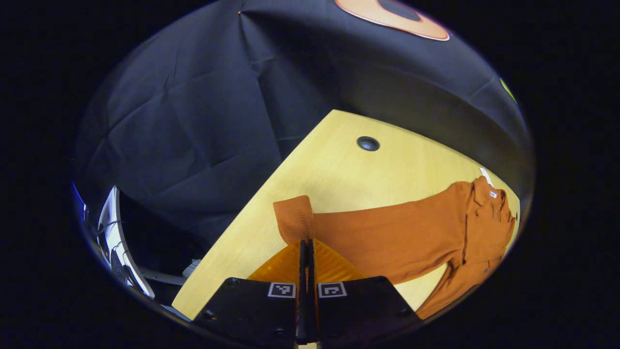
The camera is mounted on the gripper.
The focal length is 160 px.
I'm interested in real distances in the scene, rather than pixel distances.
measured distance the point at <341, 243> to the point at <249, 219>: 6 in
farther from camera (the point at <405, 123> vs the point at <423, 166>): The point at <405, 123>
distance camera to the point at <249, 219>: 9 in
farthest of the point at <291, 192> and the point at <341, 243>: The point at <291, 192>
